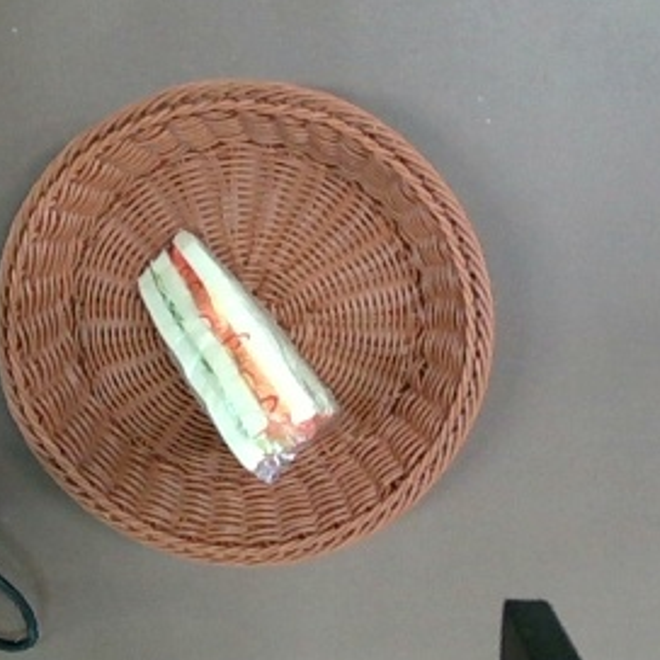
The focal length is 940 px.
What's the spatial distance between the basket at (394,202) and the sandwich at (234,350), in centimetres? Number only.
13.4
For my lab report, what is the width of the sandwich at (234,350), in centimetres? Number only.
5.9
